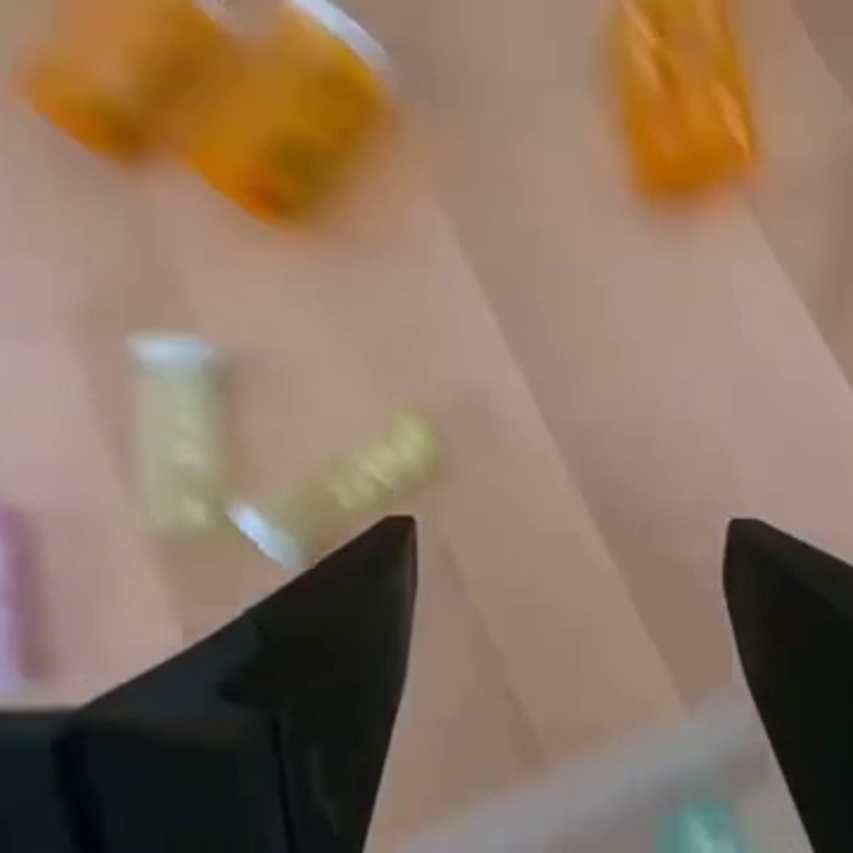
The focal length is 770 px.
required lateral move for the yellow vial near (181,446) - Left.
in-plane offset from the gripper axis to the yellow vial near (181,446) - Left 11.5 cm, then down 3.7 cm.
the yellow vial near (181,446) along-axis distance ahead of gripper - 13.5 cm.
